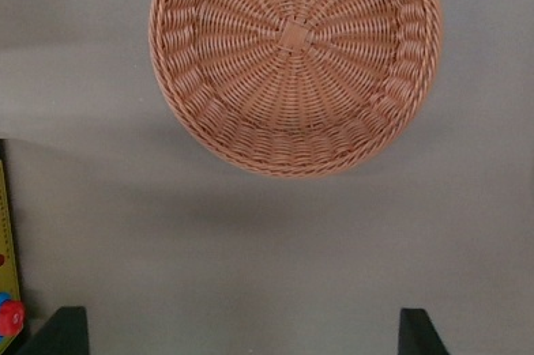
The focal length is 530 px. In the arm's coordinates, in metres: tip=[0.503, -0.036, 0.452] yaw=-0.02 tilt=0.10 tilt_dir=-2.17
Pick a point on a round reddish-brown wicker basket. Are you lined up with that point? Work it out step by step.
Round reddish-brown wicker basket: pixel (296, 26)
Going straight down, the gripper lands at: (294, 98)
Gap right in the image ≈ 0.003 m
Gap up in the image ≈ 0.078 m
Image right, in the arm's axes = (cos(yaw), sin(yaw)) = (cos(-0.02), sin(-0.02)) = (1.000, -0.020)
Image up, in the arm's axes = (-sin(yaw), cos(yaw)) = (0.020, 1.000)
Move = gap right × image right + gap up × image up = 0.003 × (1.000, -0.020) + 0.078 × (0.020, 1.000) = (0.005, 0.078) m
New position = tip + move = (0.503, -0.036) + (0.005, 0.078) = (0.508, 0.042) m
Distance to move = √(0.005² + 0.078²) = 0.078 m
Lined up (within 0.02 m)? 0.078 ≥ 0.02, so no
